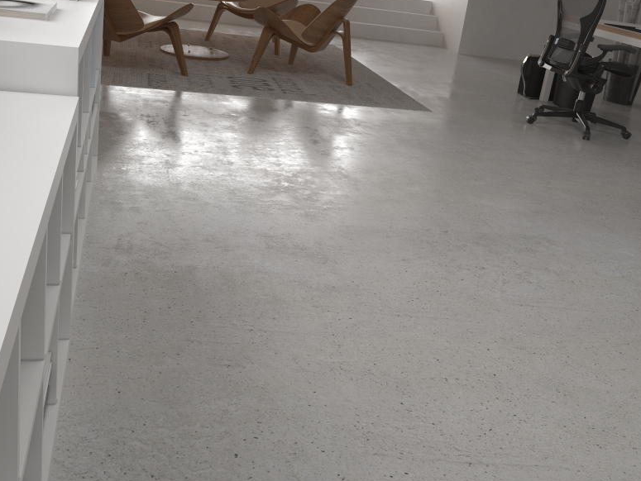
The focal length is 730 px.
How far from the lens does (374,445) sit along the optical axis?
1.79m

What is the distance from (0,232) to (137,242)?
5.44 ft

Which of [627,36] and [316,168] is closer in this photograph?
[316,168]

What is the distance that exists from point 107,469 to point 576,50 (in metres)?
4.66

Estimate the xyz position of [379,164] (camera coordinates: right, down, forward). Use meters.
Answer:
(0.32, -0.41, 3.95)

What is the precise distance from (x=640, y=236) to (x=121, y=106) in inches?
116

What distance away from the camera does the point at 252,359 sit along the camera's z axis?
6.73ft

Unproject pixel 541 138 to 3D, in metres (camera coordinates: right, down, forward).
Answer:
(1.55, -0.72, 5.10)

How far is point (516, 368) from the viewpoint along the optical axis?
220 cm

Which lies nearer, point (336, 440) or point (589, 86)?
point (336, 440)

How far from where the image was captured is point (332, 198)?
3.35m

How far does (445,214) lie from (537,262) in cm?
53

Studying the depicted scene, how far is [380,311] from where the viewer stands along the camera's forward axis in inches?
94.9

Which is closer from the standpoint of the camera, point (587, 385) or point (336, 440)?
point (336, 440)

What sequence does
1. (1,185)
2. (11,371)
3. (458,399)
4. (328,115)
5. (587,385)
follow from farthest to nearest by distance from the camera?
(328,115)
(587,385)
(458,399)
(1,185)
(11,371)

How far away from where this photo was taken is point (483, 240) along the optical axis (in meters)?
3.12

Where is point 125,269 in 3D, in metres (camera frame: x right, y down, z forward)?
(-0.64, 0.09, 2.44)

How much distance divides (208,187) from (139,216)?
1.58ft

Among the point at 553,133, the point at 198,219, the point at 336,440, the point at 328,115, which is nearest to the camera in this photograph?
the point at 336,440

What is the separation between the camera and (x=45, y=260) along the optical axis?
1245 mm

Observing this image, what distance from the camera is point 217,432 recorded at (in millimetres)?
1751

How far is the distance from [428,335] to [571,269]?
37.5 inches

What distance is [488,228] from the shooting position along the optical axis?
3267 mm
